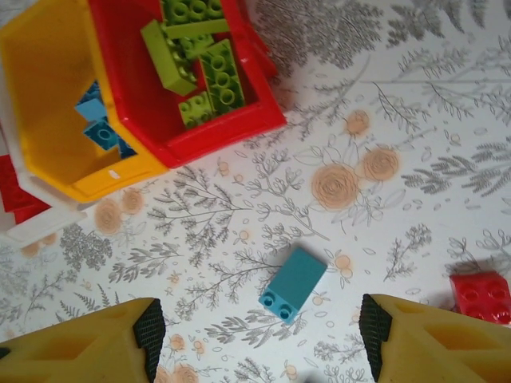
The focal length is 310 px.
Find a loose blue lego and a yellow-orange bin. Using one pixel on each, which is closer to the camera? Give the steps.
Loose blue lego: pixel (292, 283), depth ≈ 25.6 cm
Yellow-orange bin: pixel (40, 88), depth ≈ 31.2 cm
Compare the depths: 25.6 < 31.2
Closer: loose blue lego
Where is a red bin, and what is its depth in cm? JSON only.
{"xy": [120, 72], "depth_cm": 25.4}
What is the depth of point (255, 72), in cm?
21.9
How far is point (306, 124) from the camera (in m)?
0.28
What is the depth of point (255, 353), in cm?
30.1
